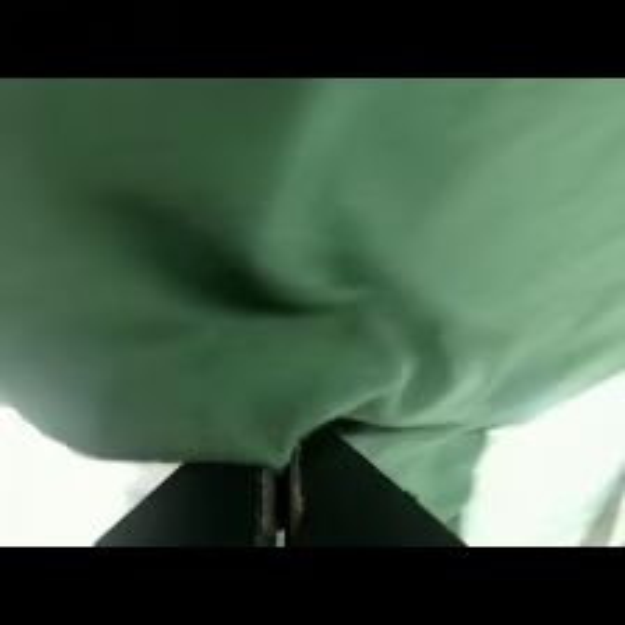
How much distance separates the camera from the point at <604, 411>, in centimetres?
~45.1 cm
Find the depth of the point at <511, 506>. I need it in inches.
~16.4 in
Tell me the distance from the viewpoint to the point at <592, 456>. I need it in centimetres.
~48.6 cm
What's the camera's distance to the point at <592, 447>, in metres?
~0.477 m
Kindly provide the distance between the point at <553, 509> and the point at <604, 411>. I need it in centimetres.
~8.4 cm
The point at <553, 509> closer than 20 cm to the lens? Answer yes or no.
no
